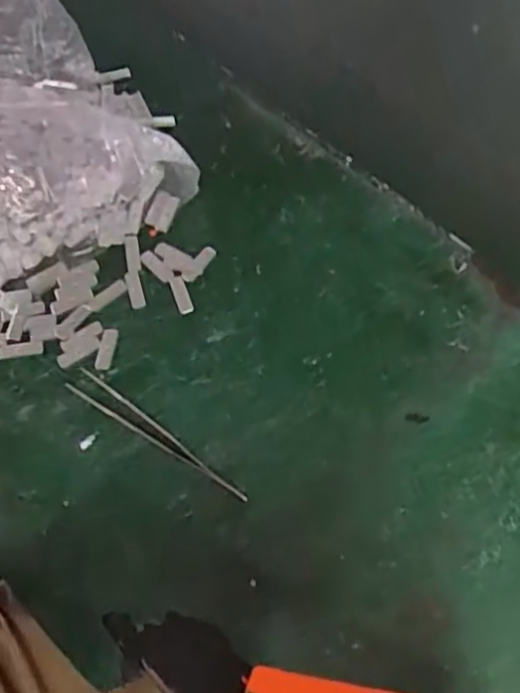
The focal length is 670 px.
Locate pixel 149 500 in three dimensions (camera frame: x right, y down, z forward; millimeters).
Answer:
(-56, 79, 345)

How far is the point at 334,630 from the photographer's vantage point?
0.314 m

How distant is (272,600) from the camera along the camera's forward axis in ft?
1.057

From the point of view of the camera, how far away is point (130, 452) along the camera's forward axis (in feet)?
1.169

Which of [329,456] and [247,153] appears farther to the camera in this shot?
[247,153]

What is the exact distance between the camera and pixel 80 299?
39.6 cm

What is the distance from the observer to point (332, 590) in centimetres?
32.2

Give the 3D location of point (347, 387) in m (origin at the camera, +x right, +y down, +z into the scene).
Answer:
(0.048, 0.022, 0.365)

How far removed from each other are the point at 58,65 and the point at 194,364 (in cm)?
22.9

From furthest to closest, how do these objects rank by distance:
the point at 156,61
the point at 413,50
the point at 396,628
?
the point at 413,50 > the point at 156,61 > the point at 396,628

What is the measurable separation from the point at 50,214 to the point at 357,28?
660 mm

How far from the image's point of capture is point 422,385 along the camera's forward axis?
14.27 inches

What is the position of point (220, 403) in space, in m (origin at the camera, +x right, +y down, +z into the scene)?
(-0.022, 0.031, 0.369)

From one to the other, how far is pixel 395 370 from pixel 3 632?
0.352 m

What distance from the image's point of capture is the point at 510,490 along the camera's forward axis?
0.337 metres

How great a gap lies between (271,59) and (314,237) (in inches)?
20.61

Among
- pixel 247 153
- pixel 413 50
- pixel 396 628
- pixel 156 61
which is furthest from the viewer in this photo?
pixel 413 50

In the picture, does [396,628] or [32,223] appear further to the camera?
[32,223]

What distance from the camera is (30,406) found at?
0.370 metres

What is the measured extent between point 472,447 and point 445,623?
8.7cm

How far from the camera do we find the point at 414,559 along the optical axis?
327mm

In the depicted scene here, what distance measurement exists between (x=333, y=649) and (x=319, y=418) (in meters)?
0.113

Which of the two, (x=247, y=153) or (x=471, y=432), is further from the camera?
(x=247, y=153)
